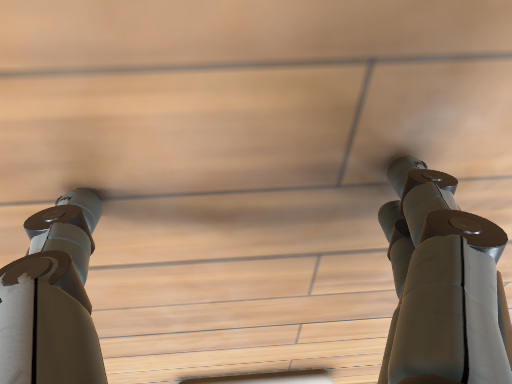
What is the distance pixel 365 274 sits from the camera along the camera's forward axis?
0.656ft

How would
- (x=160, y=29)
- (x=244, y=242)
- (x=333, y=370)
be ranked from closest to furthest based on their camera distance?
(x=160, y=29)
(x=244, y=242)
(x=333, y=370)

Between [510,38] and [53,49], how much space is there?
0.150m

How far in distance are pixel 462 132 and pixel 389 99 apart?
4.1 centimetres

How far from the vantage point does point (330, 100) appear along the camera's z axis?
0.338 ft

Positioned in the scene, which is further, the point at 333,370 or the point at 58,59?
the point at 333,370

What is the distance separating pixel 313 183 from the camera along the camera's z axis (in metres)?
0.133

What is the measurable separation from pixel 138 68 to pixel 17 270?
0.070m

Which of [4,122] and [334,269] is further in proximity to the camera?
[334,269]

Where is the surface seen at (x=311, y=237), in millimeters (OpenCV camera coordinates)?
(34, 28, 164)

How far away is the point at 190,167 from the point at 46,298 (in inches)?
2.76

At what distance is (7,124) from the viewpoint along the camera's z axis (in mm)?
101

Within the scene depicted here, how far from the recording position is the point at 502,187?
0.143 metres

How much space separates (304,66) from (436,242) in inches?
2.67

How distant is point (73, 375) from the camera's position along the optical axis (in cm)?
5.1

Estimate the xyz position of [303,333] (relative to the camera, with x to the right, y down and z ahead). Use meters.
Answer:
(0.049, 0.146, 0.279)

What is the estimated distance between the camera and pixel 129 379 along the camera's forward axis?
0.360 metres

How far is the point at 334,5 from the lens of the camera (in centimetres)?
8.2

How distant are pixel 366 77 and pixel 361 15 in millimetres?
20

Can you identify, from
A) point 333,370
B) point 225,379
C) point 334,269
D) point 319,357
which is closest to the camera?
point 334,269

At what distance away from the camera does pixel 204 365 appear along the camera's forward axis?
1.106 feet

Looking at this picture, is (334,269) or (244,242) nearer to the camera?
(244,242)

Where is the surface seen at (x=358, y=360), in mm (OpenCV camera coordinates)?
(139, 229, 367)
